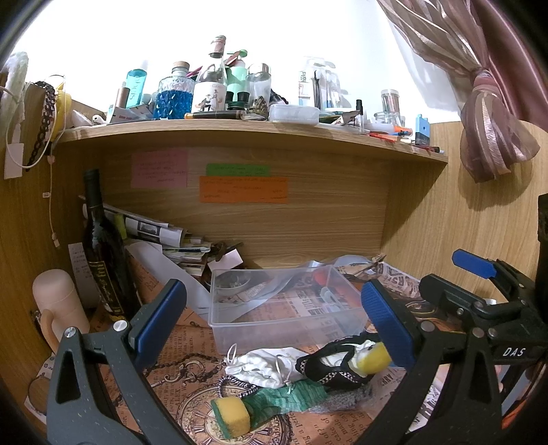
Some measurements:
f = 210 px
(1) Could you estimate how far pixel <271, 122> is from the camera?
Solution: approx. 24.8 cm
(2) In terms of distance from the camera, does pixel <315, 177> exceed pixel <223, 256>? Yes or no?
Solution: yes
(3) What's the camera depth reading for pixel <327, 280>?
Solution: approx. 45.1 cm
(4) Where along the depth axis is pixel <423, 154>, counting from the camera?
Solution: approx. 31.3 cm
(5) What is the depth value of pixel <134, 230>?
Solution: approx. 31.7 cm
